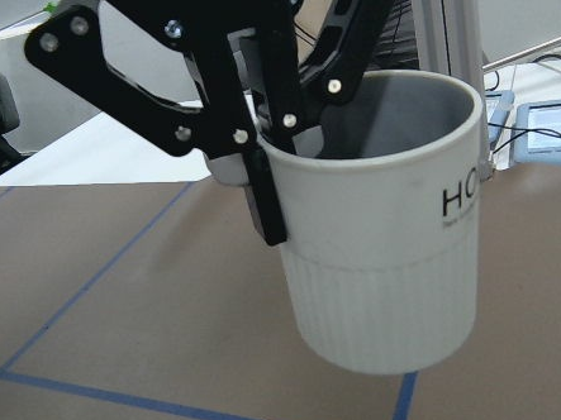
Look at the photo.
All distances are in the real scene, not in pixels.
Between pixel (389,311) and pixel (109,281), the distance is 21.1 in.
The straight-line distance between pixel (233,373) and pixel (296,147) is 13.7 in.
Measured in 3D, the distance from pixel (334,175) to pixel (436,259) is 2.0 in.
From the lens, pixel (389,311) is about 8.5 in away.
Looking at pixel (483,370) and pixel (296,147), the one further back is pixel (483,370).
